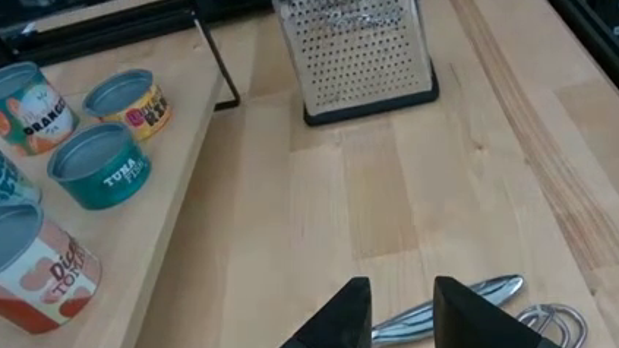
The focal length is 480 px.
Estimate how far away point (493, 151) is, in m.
0.373
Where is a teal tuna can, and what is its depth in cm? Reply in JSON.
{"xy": [98, 164], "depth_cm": 35.2}
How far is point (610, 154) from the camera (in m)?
0.346
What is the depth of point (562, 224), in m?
0.316
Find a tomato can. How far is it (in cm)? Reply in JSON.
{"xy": [15, 265], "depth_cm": 25.5}
